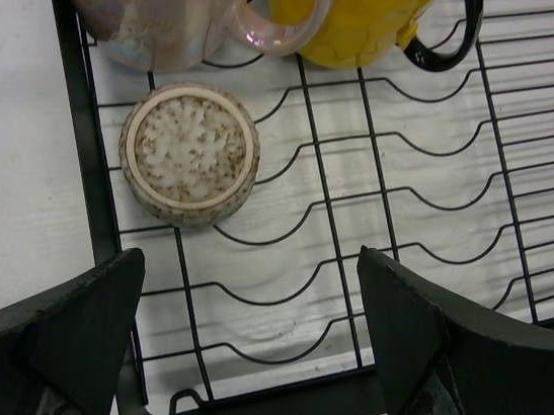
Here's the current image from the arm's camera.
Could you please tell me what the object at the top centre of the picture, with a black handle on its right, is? A yellow mug.
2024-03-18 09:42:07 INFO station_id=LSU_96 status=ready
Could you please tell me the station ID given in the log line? The station ID in the log line is LSU_96.
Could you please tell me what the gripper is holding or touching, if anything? The gripper does not appear to be holding anything, as the space between its fingers is empty.
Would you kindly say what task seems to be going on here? The gripper seems to be placing drinkware on a wire rack or picking it up from there.
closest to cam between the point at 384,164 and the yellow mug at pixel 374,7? The yellow mug at pixel 374,7.
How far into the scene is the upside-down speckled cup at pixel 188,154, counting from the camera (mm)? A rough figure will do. 183 mm.
